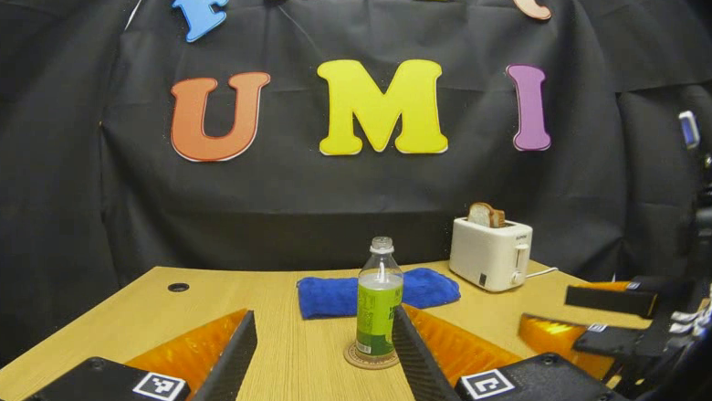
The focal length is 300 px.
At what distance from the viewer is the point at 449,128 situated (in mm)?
694

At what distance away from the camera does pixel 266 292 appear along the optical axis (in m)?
0.56

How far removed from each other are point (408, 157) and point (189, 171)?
0.56m

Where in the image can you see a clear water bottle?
(379, 301)

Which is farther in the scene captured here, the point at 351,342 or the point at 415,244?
the point at 415,244

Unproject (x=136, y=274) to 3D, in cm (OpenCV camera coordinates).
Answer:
(-65.2, 26.6, 66.2)

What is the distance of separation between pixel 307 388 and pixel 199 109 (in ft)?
2.48

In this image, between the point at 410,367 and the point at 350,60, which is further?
the point at 350,60

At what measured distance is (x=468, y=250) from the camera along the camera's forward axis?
0.62 metres

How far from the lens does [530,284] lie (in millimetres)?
561

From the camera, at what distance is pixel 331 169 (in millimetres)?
681

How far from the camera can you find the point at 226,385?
83 mm

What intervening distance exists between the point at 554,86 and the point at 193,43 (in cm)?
113.1

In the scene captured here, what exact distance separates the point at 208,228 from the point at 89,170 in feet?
1.40

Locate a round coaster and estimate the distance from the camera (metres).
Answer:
(357,358), 0.343 metres

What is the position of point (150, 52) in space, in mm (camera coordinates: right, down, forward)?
(-641, -539, 630)

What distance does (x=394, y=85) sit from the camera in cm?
67.5

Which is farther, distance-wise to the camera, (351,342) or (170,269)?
(170,269)

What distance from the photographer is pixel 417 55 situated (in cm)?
67.6
